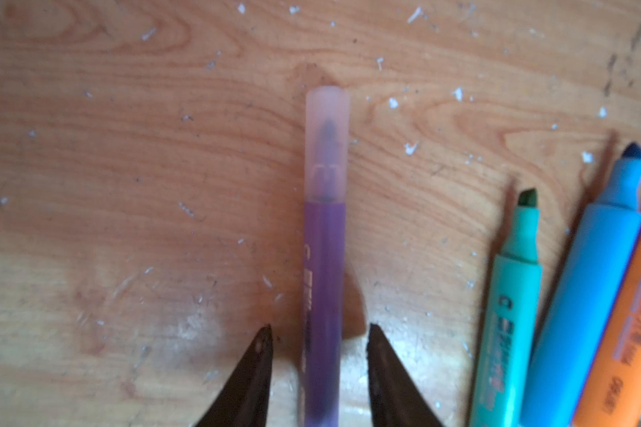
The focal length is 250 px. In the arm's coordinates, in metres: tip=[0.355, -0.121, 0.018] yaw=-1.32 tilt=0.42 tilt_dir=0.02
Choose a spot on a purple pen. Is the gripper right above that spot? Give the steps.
Purple pen: at (324, 369)
Where the gripper would land: (312, 341)
Error right in the picture ≈ 0.003 m
Error up in the picture ≈ -0.007 m
Picture right, in the arm's axes = (cos(yaw), sin(yaw)) = (cos(-1.32), sin(-1.32)) = (0.248, -0.969)
Picture up, in the arm's axes = (-sin(yaw), cos(yaw)) = (0.969, 0.248)
Move = error right × picture right + error up × picture up = 0.003 × (0.248, -0.969) + (-0.007) × (0.969, 0.248) = (-0.006, -0.005) m
Target = tip + move = (0.355, -0.121) + (-0.006, -0.005) = (0.349, -0.126) m
Distance to move = √((-0.006)² + (-0.005)²) = 0.008 m
Lined up (within 0.02 m)? 0.008 < 0.02, so yes
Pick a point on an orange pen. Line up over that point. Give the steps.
Orange pen: at (608, 389)
Where the gripper would land: (312, 341)
Error right in the picture ≈ 0.128 m
Error up in the picture ≈ -0.028 m
Picture right, in the arm's axes = (cos(yaw), sin(yaw)) = (cos(-1.32), sin(-1.32)) = (0.248, -0.969)
Picture up, in the arm's axes = (-sin(yaw), cos(yaw)) = (0.969, 0.248)
Move = error right × picture right + error up × picture up = 0.128 × (0.248, -0.969) + (-0.028) × (0.969, 0.248) = (0.005, -0.131) m
Target = tip + move = (0.355, -0.121) + (0.005, -0.131) = (0.360, -0.252) m
Distance to move = √(0.005² + (-0.131)²) = 0.131 m
Lined up already (within 0.02 m)? 0.131 ≥ 0.02, so no
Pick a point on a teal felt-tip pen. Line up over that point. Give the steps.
Teal felt-tip pen: at (515, 284)
Where the gripper would land: (312, 341)
Error right in the picture ≈ 0.077 m
Error up in the picture ≈ 0.019 m
Picture right, in the arm's axes = (cos(yaw), sin(yaw)) = (cos(-1.32), sin(-1.32)) = (0.248, -0.969)
Picture up, in the arm's axes = (-sin(yaw), cos(yaw)) = (0.969, 0.248)
Move = error right × picture right + error up × picture up = 0.077 × (0.248, -0.969) + 0.019 × (0.969, 0.248) = (0.038, -0.070) m
Target = tip + move = (0.355, -0.121) + (0.038, -0.070) = (0.393, -0.191) m
Distance to move = √(0.038² + (-0.070)²) = 0.080 m
Lined up already (within 0.02 m)? 0.080 ≥ 0.02, so no
